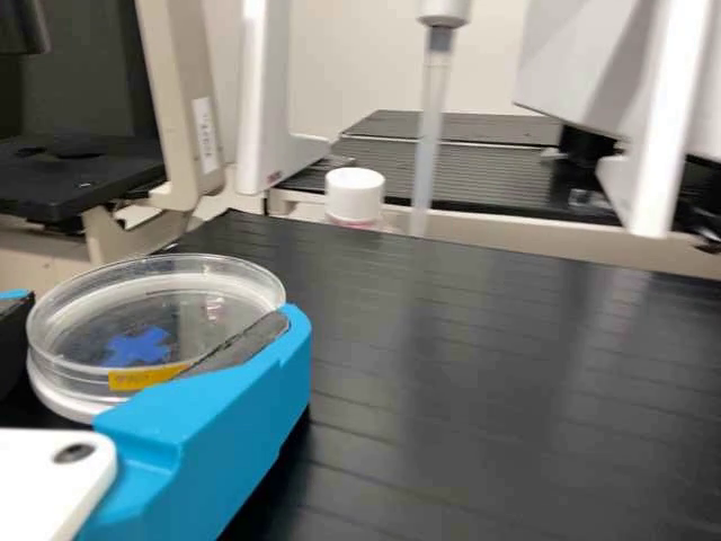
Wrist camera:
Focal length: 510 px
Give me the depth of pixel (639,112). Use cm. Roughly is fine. 33 cm.
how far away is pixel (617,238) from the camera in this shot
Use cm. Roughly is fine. 35 cm.
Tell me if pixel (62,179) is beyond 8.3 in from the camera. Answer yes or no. Yes.
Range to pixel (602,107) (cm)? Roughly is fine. 40 cm.
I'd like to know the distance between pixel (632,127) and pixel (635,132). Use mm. 12 mm.
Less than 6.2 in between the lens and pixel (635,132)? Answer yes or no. No.
